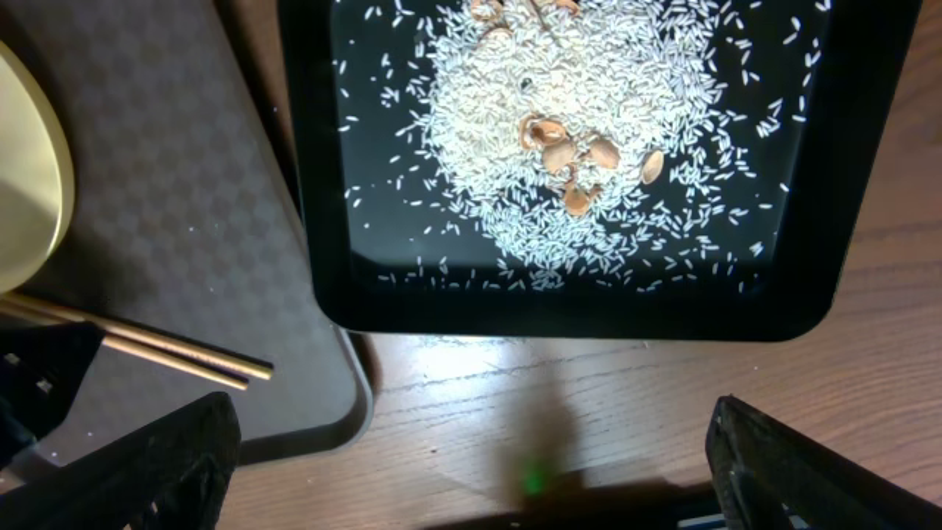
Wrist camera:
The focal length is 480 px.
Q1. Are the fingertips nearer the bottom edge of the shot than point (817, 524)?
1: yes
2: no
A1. 2

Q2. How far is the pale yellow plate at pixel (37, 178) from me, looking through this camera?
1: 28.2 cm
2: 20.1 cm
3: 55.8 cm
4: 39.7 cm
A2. 1

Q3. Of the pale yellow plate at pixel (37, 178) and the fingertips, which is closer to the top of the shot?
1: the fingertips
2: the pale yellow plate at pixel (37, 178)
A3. 2

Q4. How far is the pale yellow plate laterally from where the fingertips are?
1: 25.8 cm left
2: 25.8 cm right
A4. 1

